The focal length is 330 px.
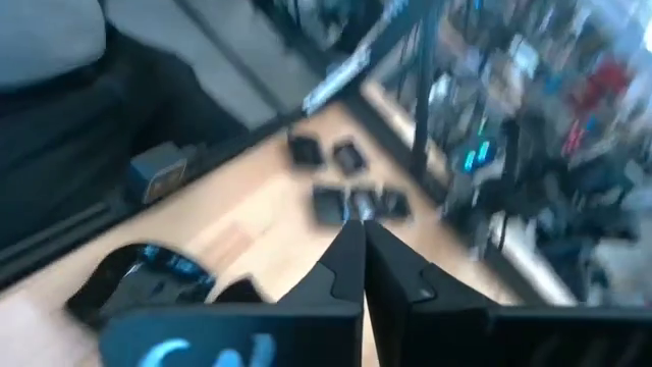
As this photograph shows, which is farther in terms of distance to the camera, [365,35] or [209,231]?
[365,35]

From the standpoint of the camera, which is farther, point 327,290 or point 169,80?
point 169,80

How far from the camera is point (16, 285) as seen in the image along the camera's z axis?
24.8cm

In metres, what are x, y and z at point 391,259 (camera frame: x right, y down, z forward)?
(0.015, 0.018, 0.075)

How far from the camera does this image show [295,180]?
1.555 feet

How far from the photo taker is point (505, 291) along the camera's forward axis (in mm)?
649

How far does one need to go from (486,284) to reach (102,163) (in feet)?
2.098

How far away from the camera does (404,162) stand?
25.85 inches

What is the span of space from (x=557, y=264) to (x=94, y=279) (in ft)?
1.954

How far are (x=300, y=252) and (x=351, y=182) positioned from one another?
16.8 cm

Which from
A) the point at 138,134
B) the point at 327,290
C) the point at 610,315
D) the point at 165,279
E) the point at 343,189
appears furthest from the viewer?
the point at 343,189

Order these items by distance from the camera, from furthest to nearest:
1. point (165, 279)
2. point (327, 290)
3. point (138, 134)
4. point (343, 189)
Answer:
1. point (343, 189)
2. point (138, 134)
3. point (165, 279)
4. point (327, 290)

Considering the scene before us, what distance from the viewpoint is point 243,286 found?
12.89 inches

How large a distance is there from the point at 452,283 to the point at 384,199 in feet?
1.654

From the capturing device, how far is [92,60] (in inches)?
16.53

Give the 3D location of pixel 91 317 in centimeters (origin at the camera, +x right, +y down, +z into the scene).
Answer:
(-18.0, 10.5, 25.1)

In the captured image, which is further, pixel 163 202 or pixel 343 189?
pixel 343 189

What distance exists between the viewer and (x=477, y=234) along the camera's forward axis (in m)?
0.631

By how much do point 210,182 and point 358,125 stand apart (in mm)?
344

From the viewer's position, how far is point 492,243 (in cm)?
66.0

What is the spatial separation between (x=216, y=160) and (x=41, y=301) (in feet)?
0.681

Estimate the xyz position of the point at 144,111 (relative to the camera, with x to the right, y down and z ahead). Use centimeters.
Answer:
(-23.4, -9.0, 42.3)

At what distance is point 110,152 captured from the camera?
360 millimetres
